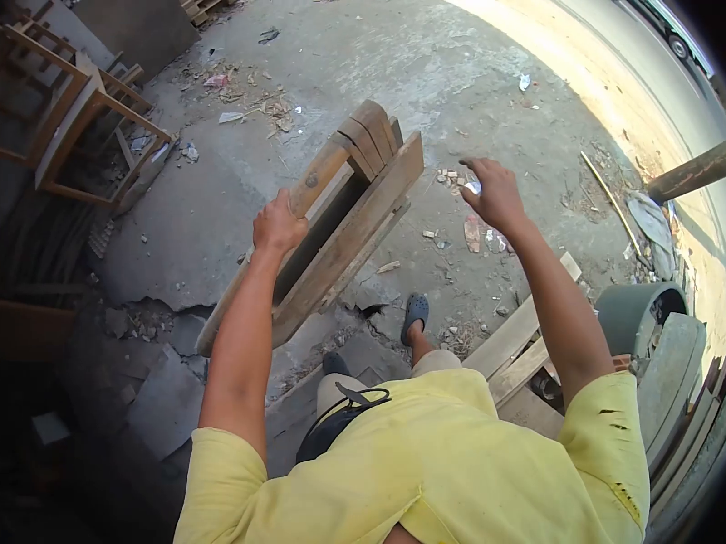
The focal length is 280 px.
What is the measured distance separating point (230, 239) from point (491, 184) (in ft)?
4.429

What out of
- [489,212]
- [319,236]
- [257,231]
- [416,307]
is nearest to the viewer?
[489,212]

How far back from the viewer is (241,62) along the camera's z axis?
61.10 inches

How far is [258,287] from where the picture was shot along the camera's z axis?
37.7 cm

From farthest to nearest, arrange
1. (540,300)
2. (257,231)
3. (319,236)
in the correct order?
(319,236) > (257,231) > (540,300)

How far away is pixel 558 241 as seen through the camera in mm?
1285

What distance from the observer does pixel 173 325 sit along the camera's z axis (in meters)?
1.523

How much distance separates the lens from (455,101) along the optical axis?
4.443 feet

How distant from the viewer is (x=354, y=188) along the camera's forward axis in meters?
0.651

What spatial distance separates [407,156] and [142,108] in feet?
7.288

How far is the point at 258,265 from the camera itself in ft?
1.304

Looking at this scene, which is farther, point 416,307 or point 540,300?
point 416,307

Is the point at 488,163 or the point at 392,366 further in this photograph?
the point at 392,366

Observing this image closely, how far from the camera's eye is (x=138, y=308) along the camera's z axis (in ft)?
5.020

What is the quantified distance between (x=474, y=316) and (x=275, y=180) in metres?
1.242

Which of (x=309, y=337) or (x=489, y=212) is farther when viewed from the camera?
(x=309, y=337)

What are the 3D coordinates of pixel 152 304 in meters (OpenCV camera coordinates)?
(-1.420, 0.218, 1.523)

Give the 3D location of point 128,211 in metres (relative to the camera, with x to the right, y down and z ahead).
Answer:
(-1.596, -0.434, 1.414)

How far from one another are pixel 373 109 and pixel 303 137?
3.760 ft

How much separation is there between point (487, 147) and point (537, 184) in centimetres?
35.1

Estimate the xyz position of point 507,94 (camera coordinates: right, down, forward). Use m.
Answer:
(0.955, -1.122, 1.366)

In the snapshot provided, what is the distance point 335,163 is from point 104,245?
2054 mm

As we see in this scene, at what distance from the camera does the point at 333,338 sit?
134.5 cm
